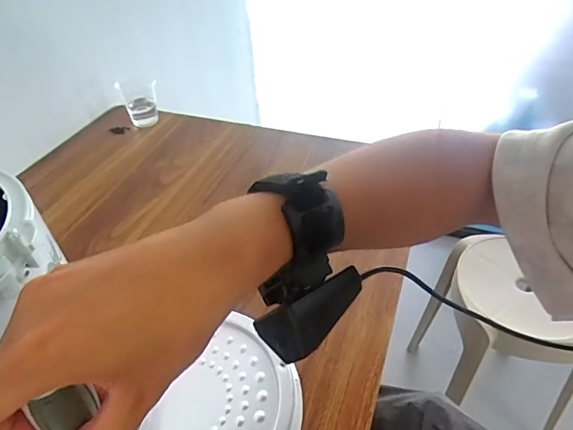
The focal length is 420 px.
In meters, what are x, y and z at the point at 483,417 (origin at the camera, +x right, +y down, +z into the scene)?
(0.491, 0.504, 1.051)

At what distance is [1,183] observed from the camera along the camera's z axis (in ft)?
1.147

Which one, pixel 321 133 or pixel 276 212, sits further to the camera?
pixel 321 133

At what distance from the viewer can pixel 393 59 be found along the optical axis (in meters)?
1.090

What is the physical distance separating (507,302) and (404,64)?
692 millimetres

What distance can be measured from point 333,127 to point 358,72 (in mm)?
294

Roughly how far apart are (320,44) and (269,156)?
1.811 ft

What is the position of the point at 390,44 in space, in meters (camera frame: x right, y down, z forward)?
(0.250, -0.407, 1.011)

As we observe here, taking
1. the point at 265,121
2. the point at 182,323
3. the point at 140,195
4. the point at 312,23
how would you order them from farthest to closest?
the point at 265,121, the point at 312,23, the point at 140,195, the point at 182,323

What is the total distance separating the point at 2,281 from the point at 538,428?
117.1 centimetres

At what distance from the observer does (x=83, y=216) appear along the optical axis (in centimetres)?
59.1

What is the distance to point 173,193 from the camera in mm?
626

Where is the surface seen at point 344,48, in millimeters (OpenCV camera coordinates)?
(146, -414, 1052)

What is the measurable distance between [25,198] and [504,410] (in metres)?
1.127

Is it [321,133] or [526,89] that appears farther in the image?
[321,133]

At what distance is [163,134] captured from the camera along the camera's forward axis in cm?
76.4

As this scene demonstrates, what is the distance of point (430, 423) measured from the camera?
48.5 centimetres

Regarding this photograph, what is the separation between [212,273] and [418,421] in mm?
411

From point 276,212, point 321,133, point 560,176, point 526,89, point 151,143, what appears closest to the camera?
point 276,212

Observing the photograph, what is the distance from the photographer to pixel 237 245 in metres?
0.200

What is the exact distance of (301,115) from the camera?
1.496 m

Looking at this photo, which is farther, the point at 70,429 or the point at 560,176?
the point at 560,176

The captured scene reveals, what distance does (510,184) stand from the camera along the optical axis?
0.275 metres
